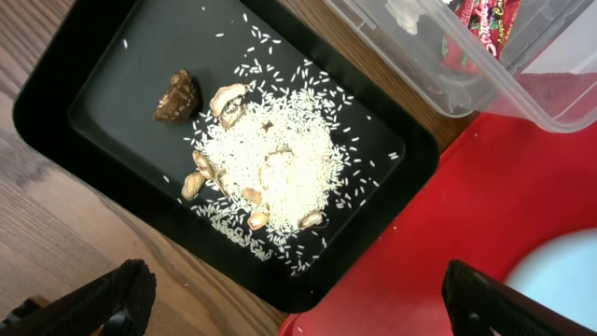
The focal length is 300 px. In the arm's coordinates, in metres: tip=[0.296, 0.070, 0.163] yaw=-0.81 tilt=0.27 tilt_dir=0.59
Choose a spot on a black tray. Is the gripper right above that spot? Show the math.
Black tray: at (94, 88)
Going straight down, the gripper lands at: (288, 171)
Gap right in the picture ≈ -0.157 m
Gap up in the picture ≈ 0.068 m
Picture right, in the arm's axes = (cos(yaw), sin(yaw)) = (cos(-0.81), sin(-0.81)) = (0.689, -0.724)
Picture up, in the arm's axes = (-sin(yaw), cos(yaw)) = (0.724, 0.689)
Move = gap right * picture right + gap up * picture up = -0.157 * (0.689, -0.724) + 0.068 * (0.724, 0.689) = (-0.059, 0.161) m
Target = tip + move = (0.296, 0.070) + (-0.059, 0.161) = (0.237, 0.231) m
Distance to move = sqrt((-0.059)^2 + 0.161^2) = 0.171 m
Lined up (within 0.02 m)? 0.171 >= 0.02, so no
